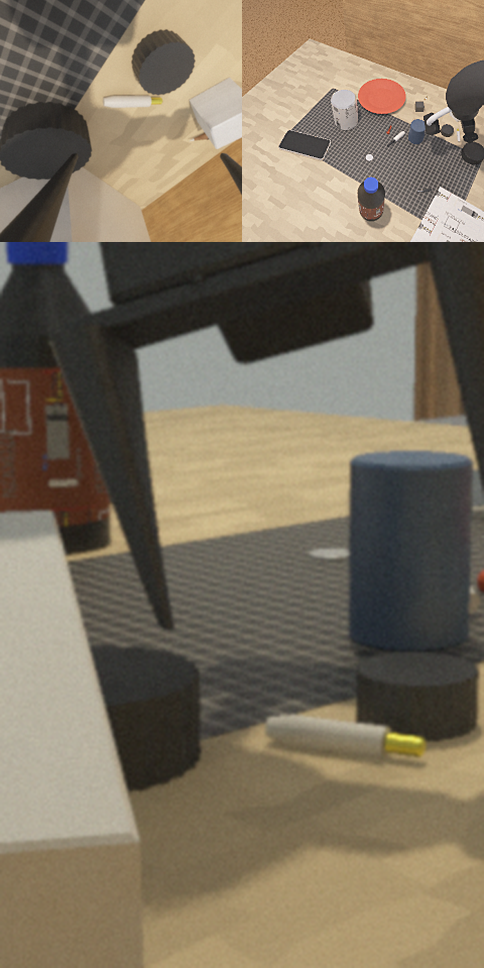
Distance between the cube at pixel [225, 113] and the cap at pixel [162, 62] please
Roughly is fine.
Answer: 68 mm.
Range to the plug at pixel [131, 101]? Roughly is fine.
Answer: 146 mm.
The point at [231, 14] to the point at [134, 67], how far? Roughly is fine.
Answer: 68 mm.
So how far away from us is the cube at pixel [225, 113] in this picture? Roughly is fine.
Answer: 148 mm.
The cap at pixel [162, 62] is how far from the camera? Roughly is fine.
Answer: 118 mm.
How much more distant from the viewpoint is the point at [226, 218] than the point at [89, 149]? Roughly is fine.
Answer: 328 mm.
